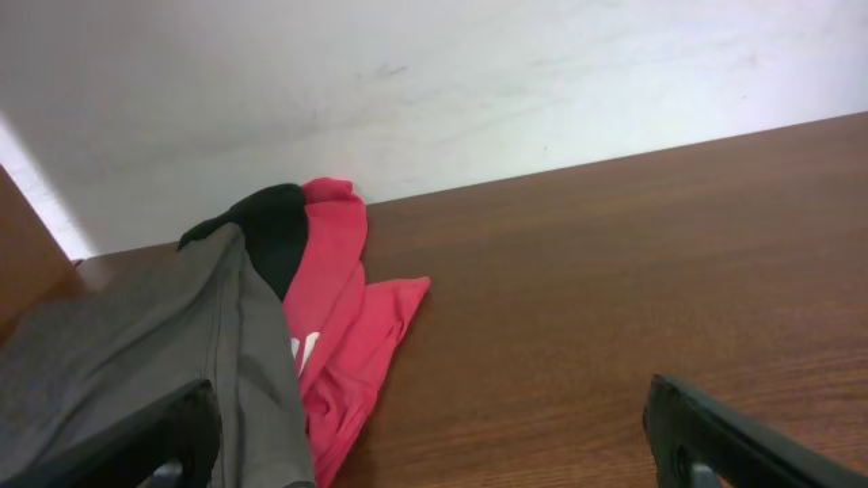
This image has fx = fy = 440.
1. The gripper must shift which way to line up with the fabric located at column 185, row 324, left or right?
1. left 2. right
1. left
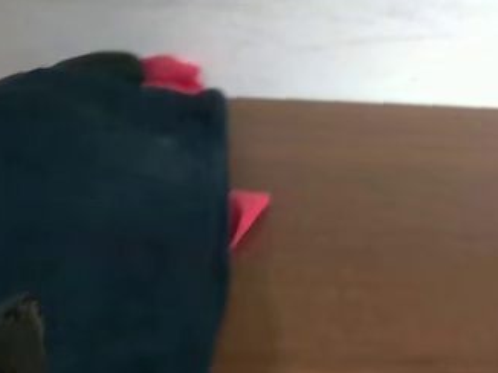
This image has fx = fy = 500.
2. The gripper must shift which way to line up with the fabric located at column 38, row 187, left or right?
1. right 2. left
2. left
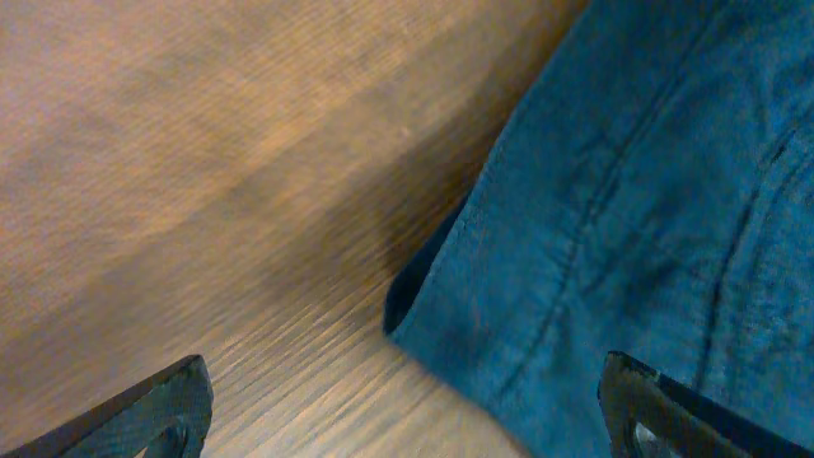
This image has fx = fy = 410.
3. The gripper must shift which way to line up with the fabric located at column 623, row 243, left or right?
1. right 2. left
1. right
